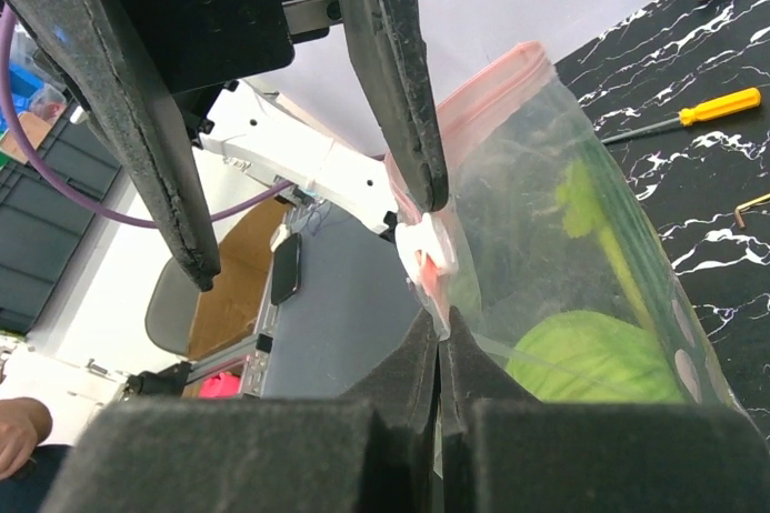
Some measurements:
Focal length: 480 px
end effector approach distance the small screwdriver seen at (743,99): 30 centimeters
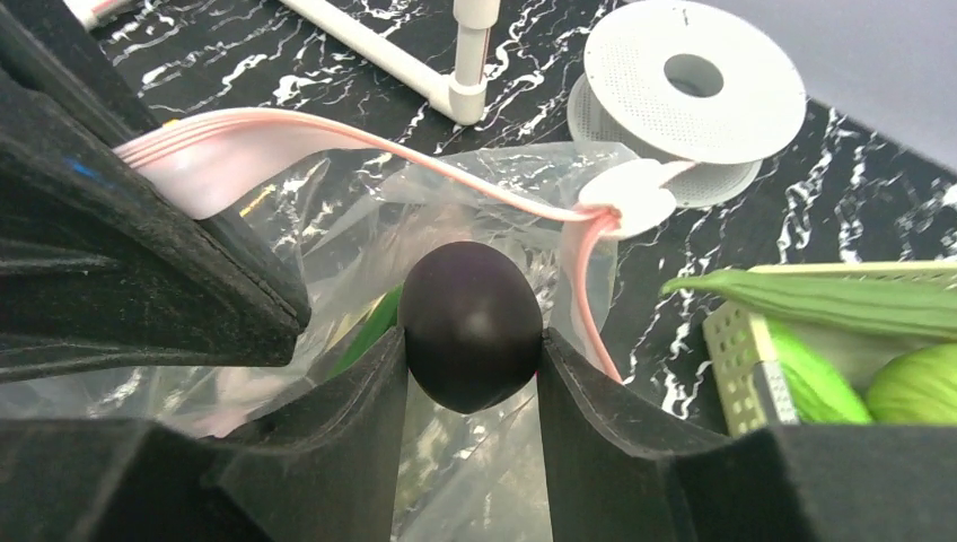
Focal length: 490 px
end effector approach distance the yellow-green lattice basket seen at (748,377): 7 centimeters
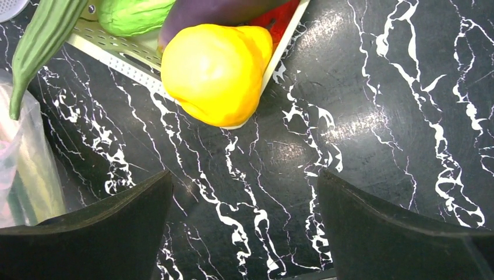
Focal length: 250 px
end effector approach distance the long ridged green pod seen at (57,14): 13 centimeters
